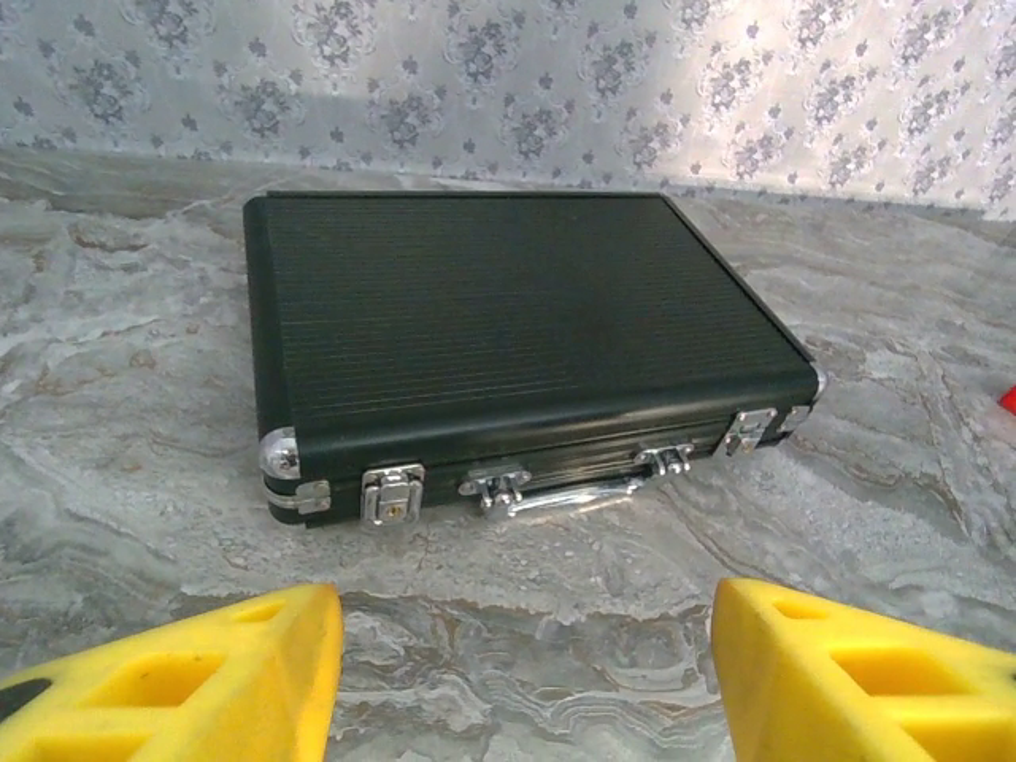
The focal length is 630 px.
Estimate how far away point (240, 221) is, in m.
0.451
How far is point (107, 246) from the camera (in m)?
0.407
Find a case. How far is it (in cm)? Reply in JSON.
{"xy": [513, 353], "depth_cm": 31.1}
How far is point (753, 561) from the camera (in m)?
0.333
